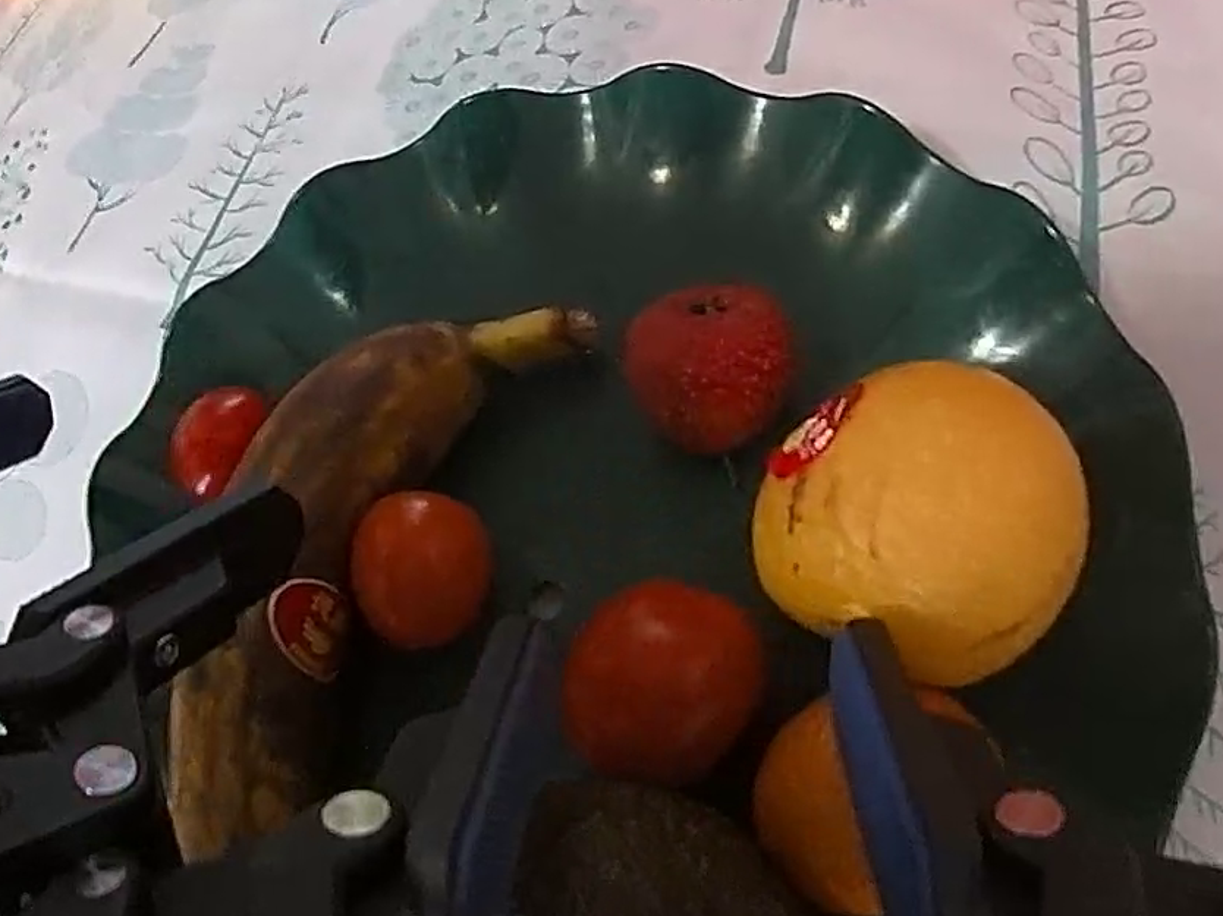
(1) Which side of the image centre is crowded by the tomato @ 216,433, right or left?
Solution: Left
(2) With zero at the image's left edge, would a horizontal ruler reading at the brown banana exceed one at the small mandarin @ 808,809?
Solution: No
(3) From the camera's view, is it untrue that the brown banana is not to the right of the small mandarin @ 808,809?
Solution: No
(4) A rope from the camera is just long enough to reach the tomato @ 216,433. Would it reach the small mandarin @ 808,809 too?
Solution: Yes
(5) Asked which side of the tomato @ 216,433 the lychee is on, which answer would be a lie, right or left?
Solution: Left
